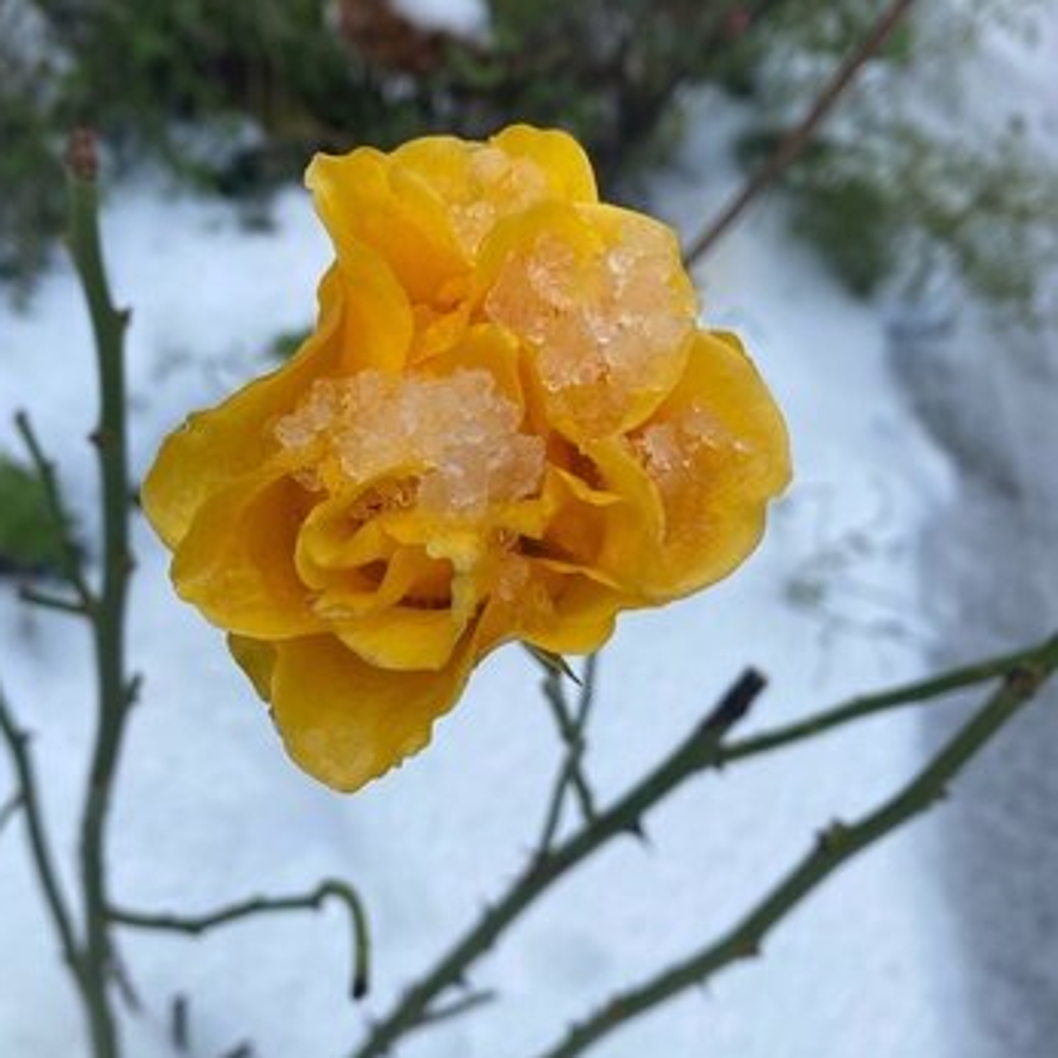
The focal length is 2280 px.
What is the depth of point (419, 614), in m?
0.26
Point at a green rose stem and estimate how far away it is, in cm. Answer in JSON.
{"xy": [102, 635], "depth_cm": 41.6}
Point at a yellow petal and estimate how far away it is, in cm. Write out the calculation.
Position in the image: (711, 468)
Edge pixels: (693, 589), (733, 336)
Apparent size = √((733 − 693)² + (589 − 336)²) = 256 px
True size ≈ 3.1 cm
Distance from the camera = focal length × true size / apparent size = 2280 × 3.1 / 256 = 27.6 cm
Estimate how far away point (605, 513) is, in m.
0.27
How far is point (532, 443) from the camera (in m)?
0.26
